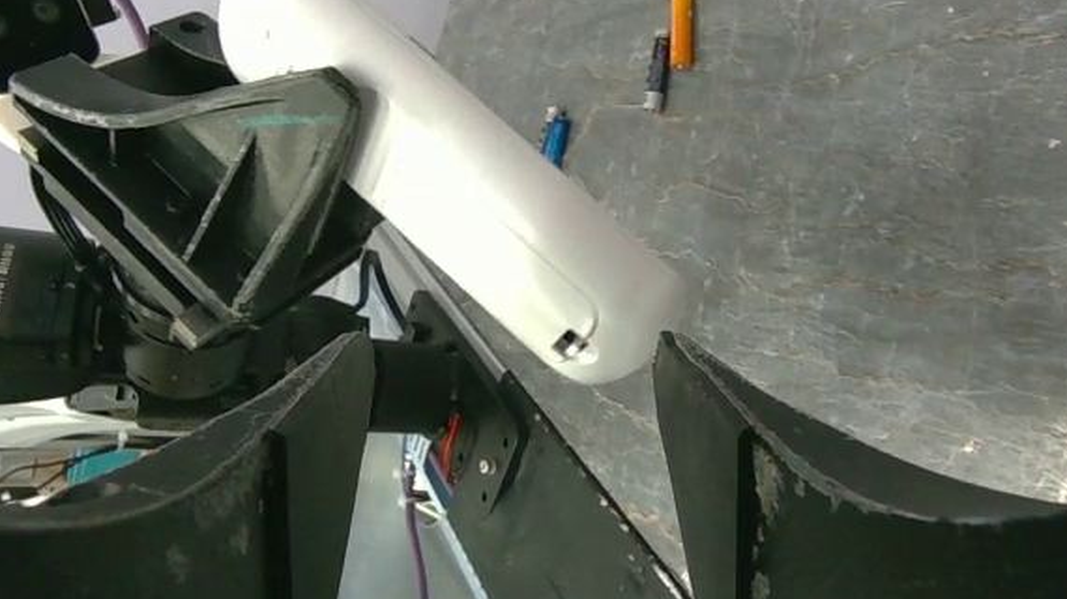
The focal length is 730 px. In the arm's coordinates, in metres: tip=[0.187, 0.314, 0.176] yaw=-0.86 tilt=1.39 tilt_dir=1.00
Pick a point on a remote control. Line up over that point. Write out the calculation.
Remote control: pixel (470, 182)
Going straight down, the gripper lands at: (947, 407)
Offset right in the picture ≈ -0.009 m
Offset up in the picture ≈ 0.041 m
Picture right, in the arm's axes = (cos(yaw), sin(yaw)) = (cos(-0.86), sin(-0.86)) = (0.652, -0.758)
Picture up, in the arm's axes = (-sin(yaw), cos(yaw)) = (0.758, 0.652)
Move = offset right × picture right + offset up × picture up = -0.009 × (0.652, -0.758) + 0.041 × (0.758, 0.652) = (0.025, 0.034) m
Goal = tip + move = (0.187, 0.314) + (0.025, 0.034) = (0.212, 0.348) m
Length of the move = √(0.025² + 0.034²) = 0.042 m
Lined up before moving (within 0.02 m)? 0.042 ≥ 0.02, so no
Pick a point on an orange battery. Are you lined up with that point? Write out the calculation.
Orange battery: pixel (680, 21)
Going straight down, the gripper lands at: (947, 407)
Offset right in the picture ≈ -0.083 m
Offset up in the picture ≈ 0.201 m
Picture right, in the arm's axes = (cos(yaw), sin(yaw)) = (cos(-0.86), sin(-0.86)) = (0.652, -0.758)
Picture up, in the arm's axes = (-sin(yaw), cos(yaw)) = (0.758, 0.652)
Move = offset right × picture right + offset up × picture up = -0.083 × (0.652, -0.758) + 0.201 × (0.758, 0.652) = (0.098, 0.194) m
Goal = tip + move = (0.187, 0.314) + (0.098, 0.194) = (0.285, 0.508) m
Length of the move = √(0.098² + 0.194²) = 0.217 m
Lined up (within 0.02 m)? 0.217 ≥ 0.02, so no
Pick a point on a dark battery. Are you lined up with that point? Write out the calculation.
Dark battery: pixel (656, 75)
Going straight down, the gripper lands at: (947, 407)
Offset right in the picture ≈ -0.104 m
Offset up in the picture ≈ 0.182 m
Picture right, in the arm's axes = (cos(yaw), sin(yaw)) = (cos(-0.86), sin(-0.86)) = (0.652, -0.758)
Picture up, in the arm's axes = (-sin(yaw), cos(yaw)) = (0.758, 0.652)
Move = offset right × picture right + offset up × picture up = -0.104 × (0.652, -0.758) + 0.182 × (0.758, 0.652) = (0.070, 0.197) m
Goal = tip + move = (0.187, 0.314) + (0.070, 0.197) = (0.257, 0.511) m
Length of the move = √(0.070² + 0.197²) = 0.209 m
Lined up (within 0.02 m)? 0.209 ≥ 0.02, so no
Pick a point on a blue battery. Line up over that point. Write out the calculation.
Blue battery: pixel (556, 137)
Going straight down, the gripper lands at: (947, 407)
Offset right in the picture ≈ -0.194 m
Offset up in the picture ≈ 0.190 m
Picture right, in the arm's axes = (cos(yaw), sin(yaw)) = (cos(-0.86), sin(-0.86)) = (0.652, -0.758)
Picture up, in the arm's axes = (-sin(yaw), cos(yaw)) = (0.758, 0.652)
Move = offset right × picture right + offset up × picture up = -0.194 × (0.652, -0.758) + 0.190 × (0.758, 0.652) = (0.018, 0.271) m
Goal = tip + move = (0.187, 0.314) + (0.018, 0.271) = (0.205, 0.585) m
Length of the move = √(0.018² + 0.271²) = 0.272 m
Lined up before moving (within 0.02 m)? 0.272 ≥ 0.02, so no
